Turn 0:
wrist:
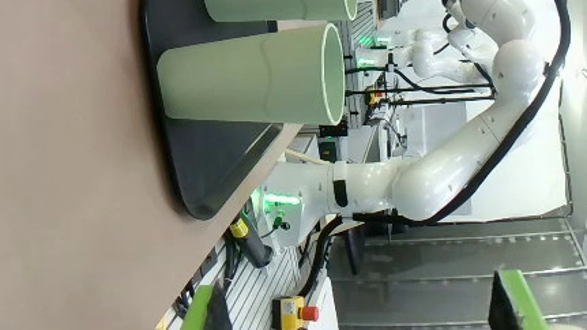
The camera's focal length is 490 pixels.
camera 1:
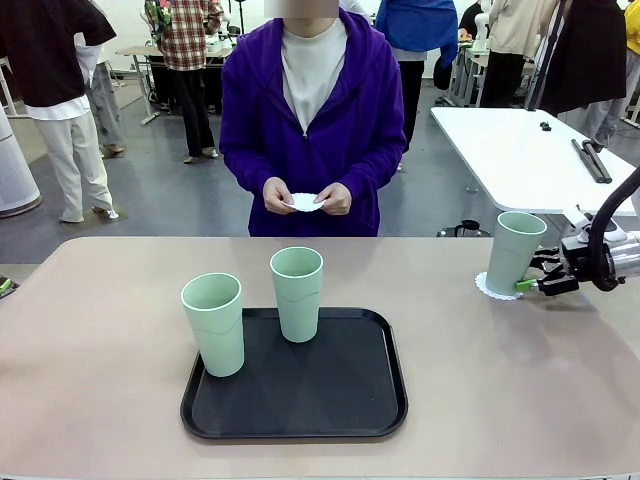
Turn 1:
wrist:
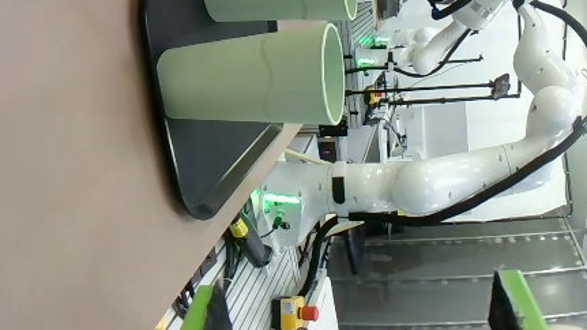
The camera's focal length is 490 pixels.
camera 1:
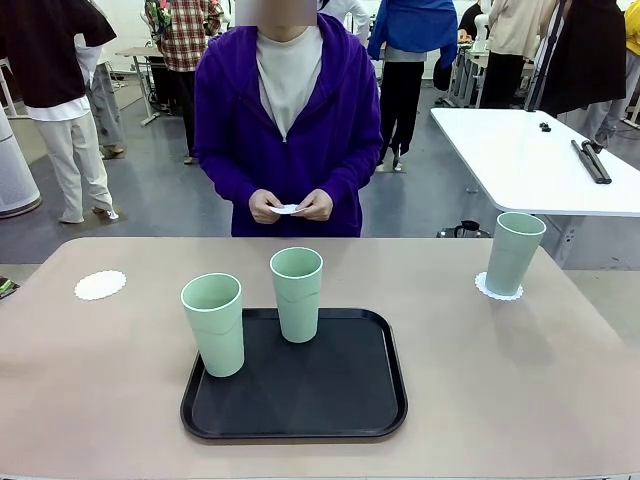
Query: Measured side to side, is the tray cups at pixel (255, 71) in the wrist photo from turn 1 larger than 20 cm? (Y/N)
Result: N
